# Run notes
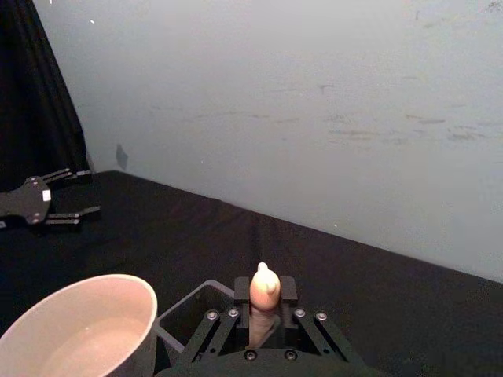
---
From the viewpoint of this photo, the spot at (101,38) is 68 centimeters away.
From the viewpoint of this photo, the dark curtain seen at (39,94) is 86 centimeters away.
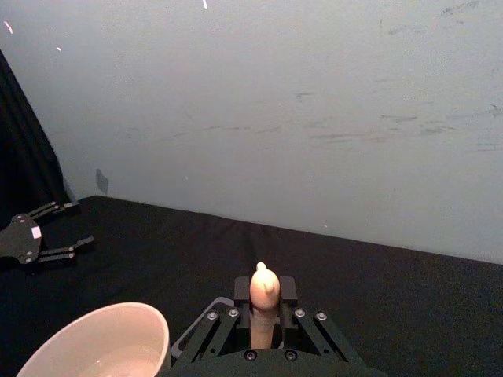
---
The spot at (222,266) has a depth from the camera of 46 centimeters.
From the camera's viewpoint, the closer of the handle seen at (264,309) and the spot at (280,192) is the handle seen at (264,309).
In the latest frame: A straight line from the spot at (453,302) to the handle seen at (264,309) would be 28 centimeters long.
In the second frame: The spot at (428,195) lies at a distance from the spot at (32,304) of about 58 centimeters.
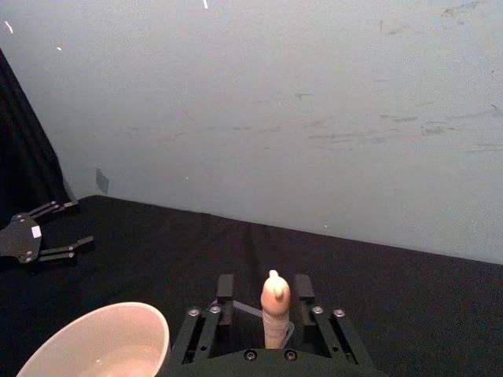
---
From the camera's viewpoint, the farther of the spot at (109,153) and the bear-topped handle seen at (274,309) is the spot at (109,153).
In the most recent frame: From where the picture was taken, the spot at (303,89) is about 41 centimeters away.
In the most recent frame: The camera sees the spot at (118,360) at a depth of 31 centimeters.
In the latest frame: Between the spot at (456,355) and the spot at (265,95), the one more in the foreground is the spot at (456,355).
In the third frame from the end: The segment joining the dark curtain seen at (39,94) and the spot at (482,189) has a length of 103 centimeters.
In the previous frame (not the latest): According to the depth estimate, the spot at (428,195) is 38 centimeters from the camera.
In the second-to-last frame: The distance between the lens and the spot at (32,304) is 46 centimeters.
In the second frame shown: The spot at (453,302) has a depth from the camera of 33 centimeters.
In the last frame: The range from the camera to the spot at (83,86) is 68 centimeters.
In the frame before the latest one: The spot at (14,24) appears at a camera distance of 72 centimeters.
